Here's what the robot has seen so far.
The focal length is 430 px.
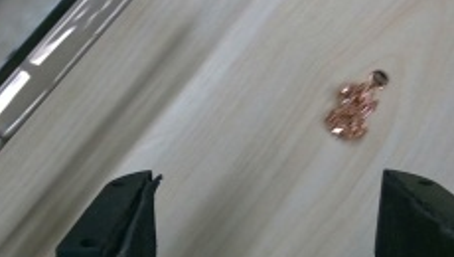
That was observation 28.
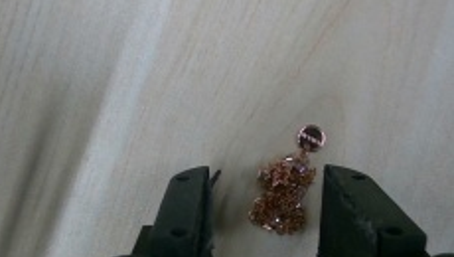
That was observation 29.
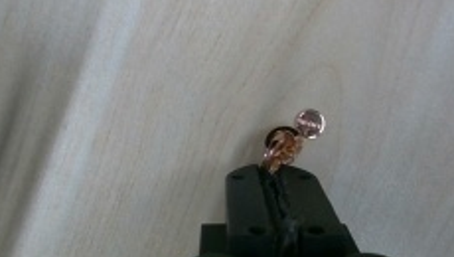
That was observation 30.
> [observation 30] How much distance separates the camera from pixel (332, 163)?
Roughly 4.4 in from the viewpoint.
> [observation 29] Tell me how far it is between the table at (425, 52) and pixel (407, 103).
0.6 in or so.
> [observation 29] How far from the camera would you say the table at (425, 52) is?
About 4.5 in.
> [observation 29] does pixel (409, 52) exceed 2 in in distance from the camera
yes
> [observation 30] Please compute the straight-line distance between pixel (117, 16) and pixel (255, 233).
Straight line: 2.5 in.
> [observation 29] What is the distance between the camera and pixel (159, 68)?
4.6 in or so.
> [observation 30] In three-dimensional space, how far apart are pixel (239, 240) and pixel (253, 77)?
It's about 1.8 in.
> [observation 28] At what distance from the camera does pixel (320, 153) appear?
6.1 in from the camera.
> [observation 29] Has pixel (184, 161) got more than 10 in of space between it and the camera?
no
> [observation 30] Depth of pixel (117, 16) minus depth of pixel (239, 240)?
Depth difference is 1.2 in.
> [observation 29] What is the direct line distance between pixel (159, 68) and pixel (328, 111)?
About 1.8 in, straight-line.
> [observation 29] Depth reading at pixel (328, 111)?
Roughly 4.6 in from the viewpoint.
